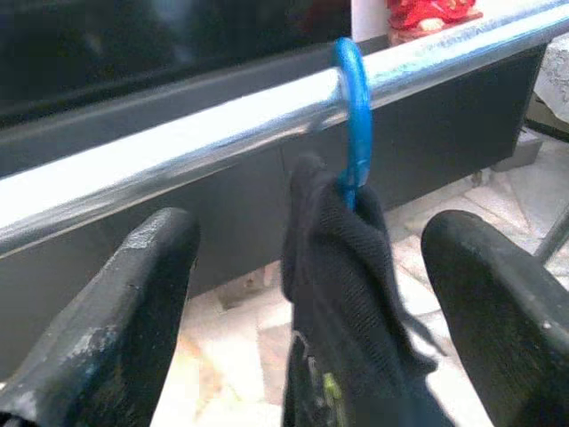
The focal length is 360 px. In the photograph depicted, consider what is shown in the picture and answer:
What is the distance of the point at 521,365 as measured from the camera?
6.3 centimetres

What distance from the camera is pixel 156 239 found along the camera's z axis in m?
0.08

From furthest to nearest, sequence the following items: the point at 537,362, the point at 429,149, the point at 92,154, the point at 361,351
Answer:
the point at 429,149 → the point at 92,154 → the point at 361,351 → the point at 537,362

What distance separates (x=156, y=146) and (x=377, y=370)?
0.09 m

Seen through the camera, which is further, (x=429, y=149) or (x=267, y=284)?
(x=267, y=284)

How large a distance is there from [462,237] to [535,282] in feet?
0.07

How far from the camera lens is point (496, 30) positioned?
0.14m

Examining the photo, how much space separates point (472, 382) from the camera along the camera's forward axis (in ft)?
0.27

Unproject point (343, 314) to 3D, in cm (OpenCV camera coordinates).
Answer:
(1.5, 2.5, 9.1)

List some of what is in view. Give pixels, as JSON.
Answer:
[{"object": "blue hanger", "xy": [352, 108]}]

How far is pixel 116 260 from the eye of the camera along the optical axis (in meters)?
0.07

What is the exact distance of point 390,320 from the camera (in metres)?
0.09

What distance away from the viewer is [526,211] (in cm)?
110.9

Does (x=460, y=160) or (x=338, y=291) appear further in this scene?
(x=460, y=160)

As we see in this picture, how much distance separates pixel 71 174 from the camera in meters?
0.11

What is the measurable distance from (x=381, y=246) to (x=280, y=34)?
884 mm

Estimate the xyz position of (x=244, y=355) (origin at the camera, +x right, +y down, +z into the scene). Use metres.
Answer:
(-0.096, 0.339, 0.878)
